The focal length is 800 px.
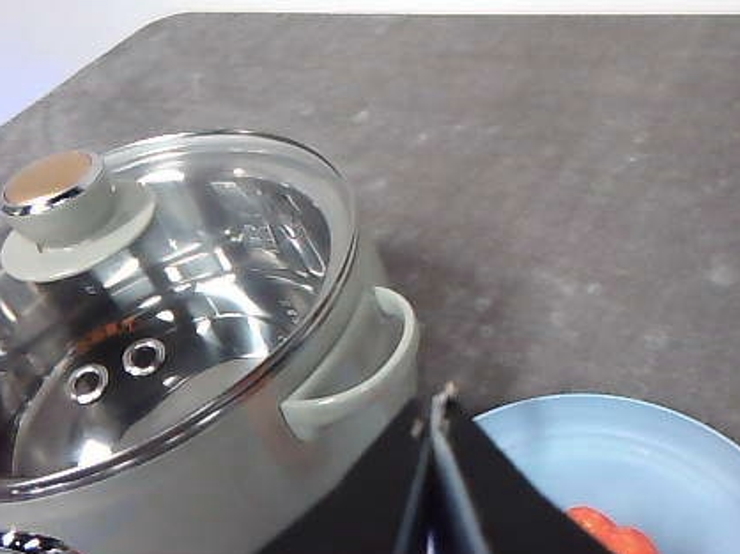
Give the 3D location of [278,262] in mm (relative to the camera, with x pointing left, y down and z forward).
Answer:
(53, -8, 470)

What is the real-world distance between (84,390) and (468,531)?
40.1cm

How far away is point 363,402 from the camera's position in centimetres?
31.5

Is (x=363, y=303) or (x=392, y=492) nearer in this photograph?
(x=392, y=492)

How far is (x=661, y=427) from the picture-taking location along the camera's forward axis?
380 mm

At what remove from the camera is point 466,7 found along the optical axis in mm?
836

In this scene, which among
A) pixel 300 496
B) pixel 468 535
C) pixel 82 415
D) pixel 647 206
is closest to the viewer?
pixel 468 535

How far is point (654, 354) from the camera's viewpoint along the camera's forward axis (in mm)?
437

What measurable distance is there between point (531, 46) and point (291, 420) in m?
0.534

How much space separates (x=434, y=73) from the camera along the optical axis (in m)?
0.751

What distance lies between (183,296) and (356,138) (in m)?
0.271

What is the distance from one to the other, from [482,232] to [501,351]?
0.378ft

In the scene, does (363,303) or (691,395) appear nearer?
(363,303)

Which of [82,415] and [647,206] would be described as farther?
[647,206]

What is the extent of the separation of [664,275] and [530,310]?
0.085 meters

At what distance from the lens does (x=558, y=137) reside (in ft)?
2.025

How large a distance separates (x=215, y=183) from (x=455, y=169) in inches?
8.88

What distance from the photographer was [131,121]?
2.776 feet

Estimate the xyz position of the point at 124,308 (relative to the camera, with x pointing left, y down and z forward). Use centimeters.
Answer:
(13.8, 1.8, 46.6)

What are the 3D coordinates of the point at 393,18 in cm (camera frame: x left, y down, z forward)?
(-2.6, -28.5, 87.6)

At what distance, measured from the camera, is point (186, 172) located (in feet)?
1.526

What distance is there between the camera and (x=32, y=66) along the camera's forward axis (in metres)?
1.318

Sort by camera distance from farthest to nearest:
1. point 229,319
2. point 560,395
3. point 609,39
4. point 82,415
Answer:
point 609,39 > point 229,319 > point 82,415 > point 560,395
